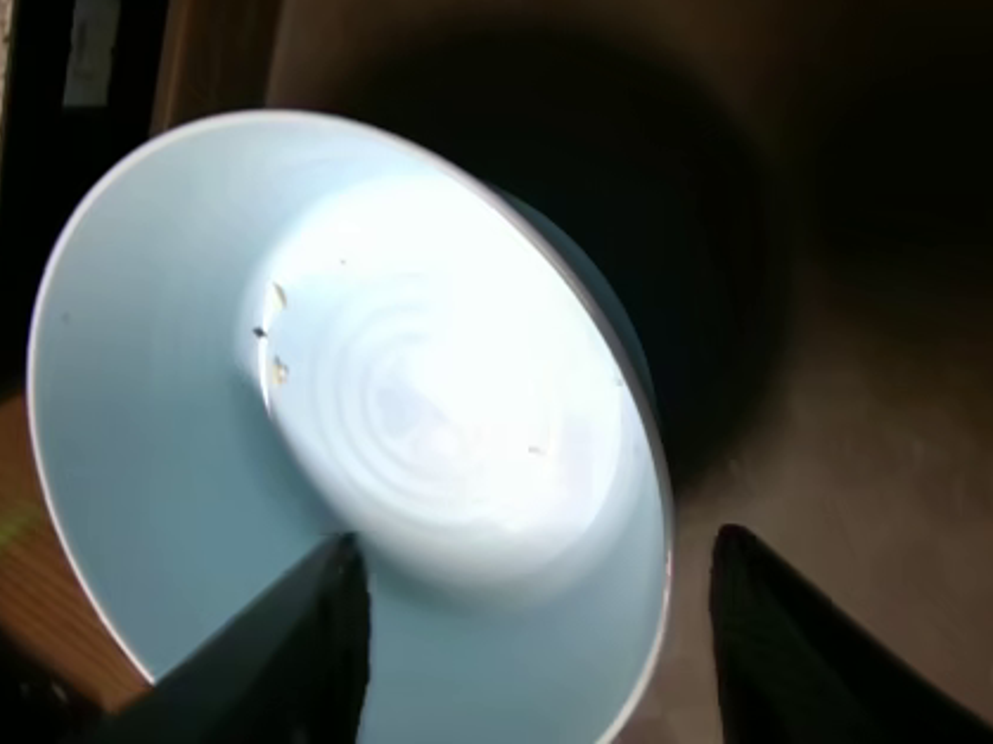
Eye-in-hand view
find the forward offset of the light blue cup from the fingertips along the approach axis
Reply in plain English. 2.3 inches along the approach axis.
Does the direction the gripper faces take it within 2 inches of the light blue cup? Reply YES or NO. NO.
